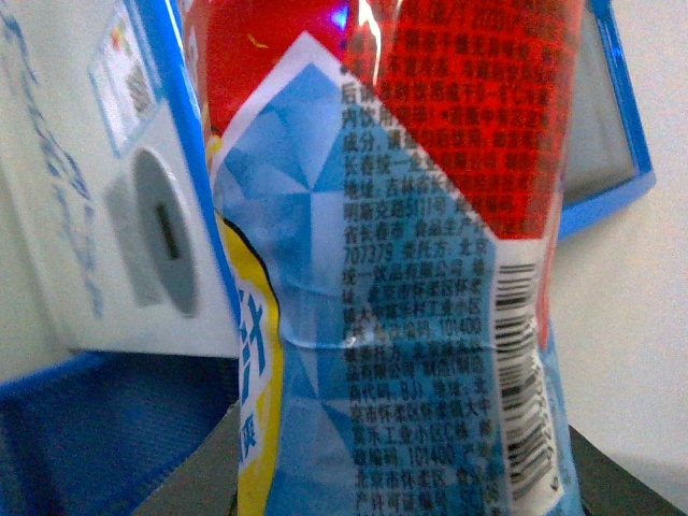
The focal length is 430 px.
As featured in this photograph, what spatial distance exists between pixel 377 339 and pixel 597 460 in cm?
4.1

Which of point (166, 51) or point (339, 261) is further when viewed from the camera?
point (166, 51)

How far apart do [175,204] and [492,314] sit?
262mm

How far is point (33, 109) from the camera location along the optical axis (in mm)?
448

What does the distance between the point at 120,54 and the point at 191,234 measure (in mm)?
131

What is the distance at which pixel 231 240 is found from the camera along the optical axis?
0.215ft

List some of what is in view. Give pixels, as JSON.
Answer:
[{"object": "barcode", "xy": [524, 388]}]

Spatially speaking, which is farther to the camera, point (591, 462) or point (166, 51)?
point (166, 51)

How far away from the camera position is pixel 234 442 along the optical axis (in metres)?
0.068

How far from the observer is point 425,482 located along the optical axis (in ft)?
0.192

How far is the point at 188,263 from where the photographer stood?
287 mm

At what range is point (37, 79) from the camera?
42.1 centimetres

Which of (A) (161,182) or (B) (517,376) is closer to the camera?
(B) (517,376)

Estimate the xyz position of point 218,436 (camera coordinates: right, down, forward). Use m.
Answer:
(-0.021, 0.029, 0.070)

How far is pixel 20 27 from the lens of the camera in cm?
41.5

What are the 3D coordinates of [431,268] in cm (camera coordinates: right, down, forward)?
(1.2, 0.1, 5.9)

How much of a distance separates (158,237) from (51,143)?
0.232 meters

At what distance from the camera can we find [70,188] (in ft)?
1.396
